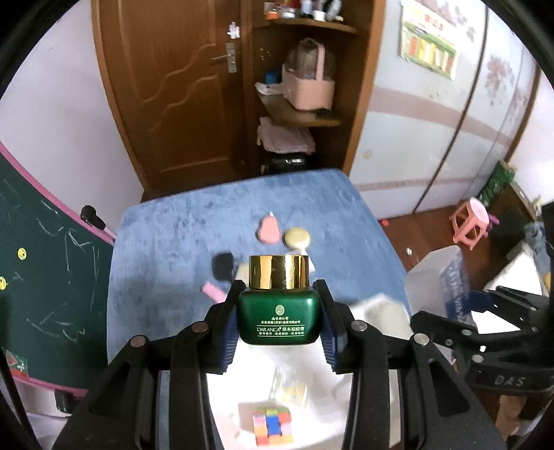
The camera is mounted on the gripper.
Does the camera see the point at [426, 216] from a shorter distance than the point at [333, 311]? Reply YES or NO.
NO
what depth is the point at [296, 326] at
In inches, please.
3.4 inches
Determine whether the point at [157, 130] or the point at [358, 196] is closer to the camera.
the point at [358, 196]
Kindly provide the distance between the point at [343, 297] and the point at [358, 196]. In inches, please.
11.3 inches
